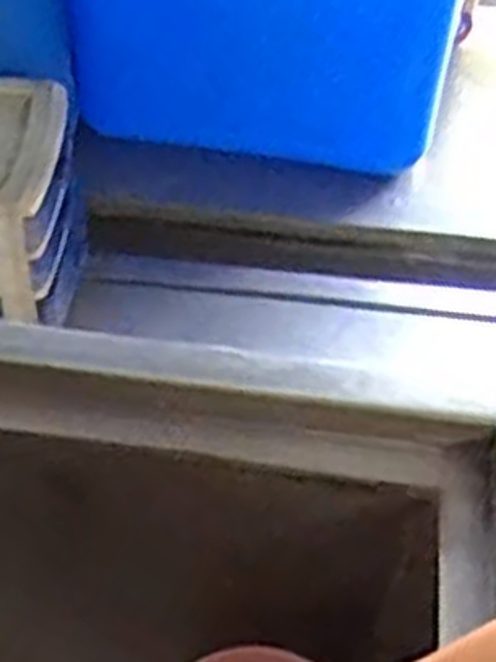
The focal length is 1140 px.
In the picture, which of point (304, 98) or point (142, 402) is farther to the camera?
point (304, 98)

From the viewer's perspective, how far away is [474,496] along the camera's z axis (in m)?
0.611

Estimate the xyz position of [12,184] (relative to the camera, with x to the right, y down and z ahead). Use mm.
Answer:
(-176, -109, 833)

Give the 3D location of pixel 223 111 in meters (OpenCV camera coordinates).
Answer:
(-0.022, -0.201, 1.029)

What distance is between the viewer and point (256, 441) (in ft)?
2.017

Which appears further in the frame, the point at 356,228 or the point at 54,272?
the point at 356,228

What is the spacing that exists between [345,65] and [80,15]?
24.3 cm

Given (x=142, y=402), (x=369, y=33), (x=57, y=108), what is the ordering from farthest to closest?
(x=369, y=33) → (x=57, y=108) → (x=142, y=402)

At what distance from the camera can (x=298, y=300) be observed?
98.0 centimetres

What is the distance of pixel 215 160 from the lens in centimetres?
105.7

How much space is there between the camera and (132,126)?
1037 mm

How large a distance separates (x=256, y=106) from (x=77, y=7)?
18.7 centimetres

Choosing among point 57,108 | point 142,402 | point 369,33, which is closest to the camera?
point 142,402

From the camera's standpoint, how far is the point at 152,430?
2.022ft

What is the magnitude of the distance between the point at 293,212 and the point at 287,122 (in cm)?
8.3

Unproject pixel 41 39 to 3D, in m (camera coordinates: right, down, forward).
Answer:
(-0.175, -0.247, 0.941)

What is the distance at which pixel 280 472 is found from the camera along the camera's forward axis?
616 millimetres

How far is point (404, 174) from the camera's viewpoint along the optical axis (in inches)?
42.14

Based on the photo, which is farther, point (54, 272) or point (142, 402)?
point (54, 272)

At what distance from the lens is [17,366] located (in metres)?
0.616

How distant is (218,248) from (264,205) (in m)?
0.077

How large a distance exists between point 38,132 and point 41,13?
14.5cm

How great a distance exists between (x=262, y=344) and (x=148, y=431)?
0.385 metres
